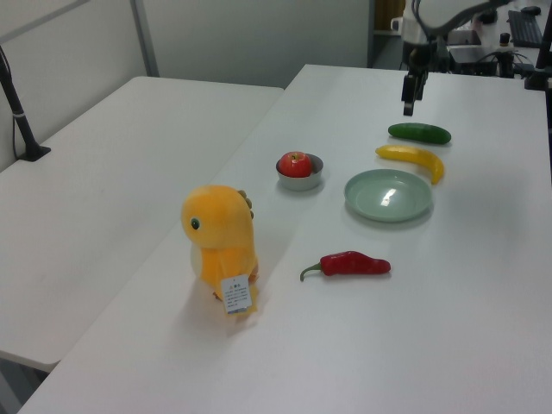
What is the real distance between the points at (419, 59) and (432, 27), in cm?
16.3
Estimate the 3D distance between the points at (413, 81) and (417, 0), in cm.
19.6
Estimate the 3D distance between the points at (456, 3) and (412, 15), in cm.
16.5
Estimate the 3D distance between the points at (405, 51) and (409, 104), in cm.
12.2
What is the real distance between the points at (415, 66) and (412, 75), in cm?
2.1
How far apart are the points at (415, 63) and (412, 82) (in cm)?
4.5
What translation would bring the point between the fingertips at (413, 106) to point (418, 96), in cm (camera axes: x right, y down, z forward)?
2.0, -3.1, 2.5
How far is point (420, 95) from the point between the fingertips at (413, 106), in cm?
4.5
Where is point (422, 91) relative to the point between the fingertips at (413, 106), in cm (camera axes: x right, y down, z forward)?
2.5, -3.9, 1.5
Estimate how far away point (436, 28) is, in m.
1.015
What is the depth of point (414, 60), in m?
1.184
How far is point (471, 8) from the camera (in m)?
0.964
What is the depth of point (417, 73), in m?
1.197
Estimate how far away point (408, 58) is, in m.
1.191
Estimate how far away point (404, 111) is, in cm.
124.3
